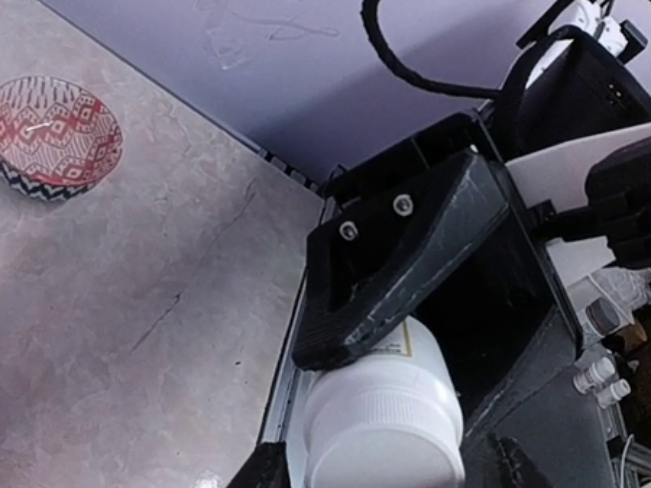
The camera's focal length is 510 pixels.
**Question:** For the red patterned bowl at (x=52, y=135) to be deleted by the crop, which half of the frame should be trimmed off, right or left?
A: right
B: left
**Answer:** B: left

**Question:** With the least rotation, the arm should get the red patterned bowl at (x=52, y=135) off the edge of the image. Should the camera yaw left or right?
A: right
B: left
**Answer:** A: right

